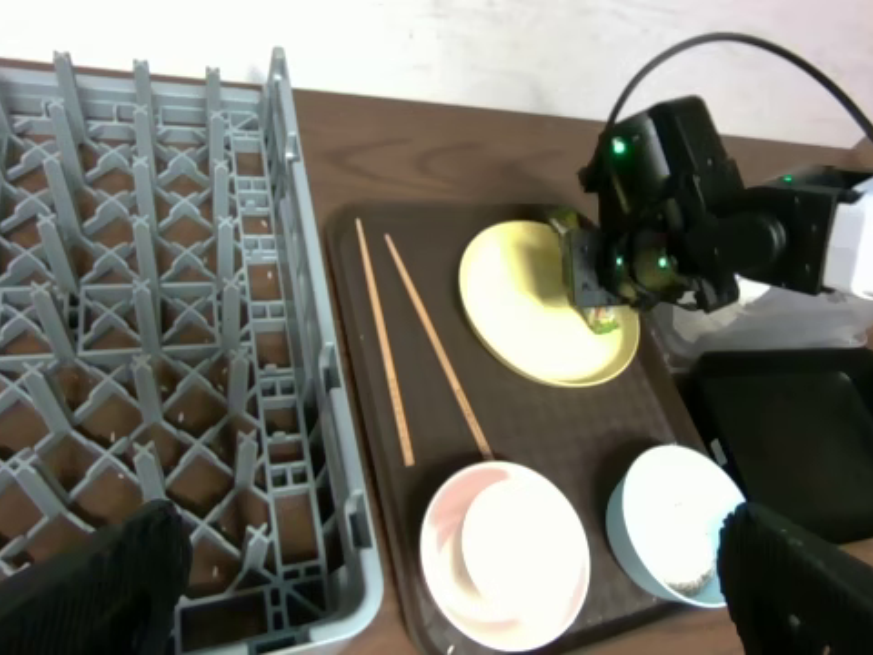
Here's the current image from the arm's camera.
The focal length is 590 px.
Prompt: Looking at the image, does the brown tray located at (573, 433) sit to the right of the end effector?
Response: Yep

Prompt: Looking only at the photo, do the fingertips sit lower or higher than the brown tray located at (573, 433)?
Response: Lower

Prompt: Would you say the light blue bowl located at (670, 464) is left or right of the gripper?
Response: Right

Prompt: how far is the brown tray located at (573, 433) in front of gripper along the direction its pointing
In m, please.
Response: 0.348 m

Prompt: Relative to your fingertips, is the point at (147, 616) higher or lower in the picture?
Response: Lower

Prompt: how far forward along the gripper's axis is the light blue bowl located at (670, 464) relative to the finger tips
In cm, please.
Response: 31.9 cm

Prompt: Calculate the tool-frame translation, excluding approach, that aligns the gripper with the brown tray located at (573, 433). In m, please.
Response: 0.111 m right, 0.234 m down

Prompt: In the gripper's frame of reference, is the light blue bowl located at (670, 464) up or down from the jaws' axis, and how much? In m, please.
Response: 0.244 m down

